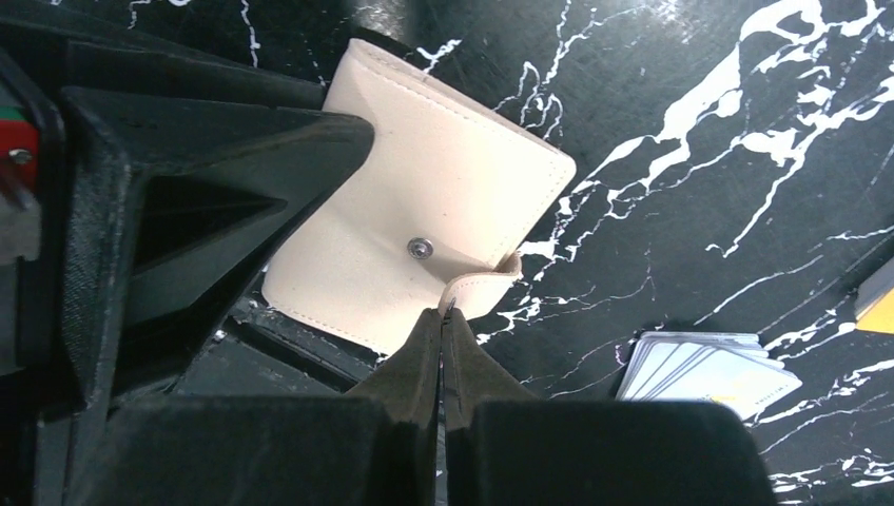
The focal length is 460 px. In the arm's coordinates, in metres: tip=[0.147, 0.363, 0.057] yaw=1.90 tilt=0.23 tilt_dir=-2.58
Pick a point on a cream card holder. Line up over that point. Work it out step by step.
Cream card holder: pixel (402, 248)
Spot straight below the gripper: (444, 275)
Offset right in the picture ~ -0.015 m
Offset up in the picture ~ 0.009 m
Picture right, in the arm's axes = (cos(yaw), sin(yaw)) = (cos(1.90), sin(1.90)) = (-0.323, 0.946)
Picture up, in the arm's axes = (-sin(yaw), cos(yaw)) = (-0.946, -0.323)
Move = offset right * picture right + offset up * picture up = -0.015 * (-0.323, 0.946) + 0.009 * (-0.946, -0.323) = (-0.004, -0.017) m
Target = tip + move = (0.147, 0.363) + (-0.004, -0.017) = (0.143, 0.346) m
Length of the move = sqrt((-0.004)**2 + (-0.017)**2) = 0.017 m
Lined up already (within 0.02 m)? 0.017 < 0.02, so yes
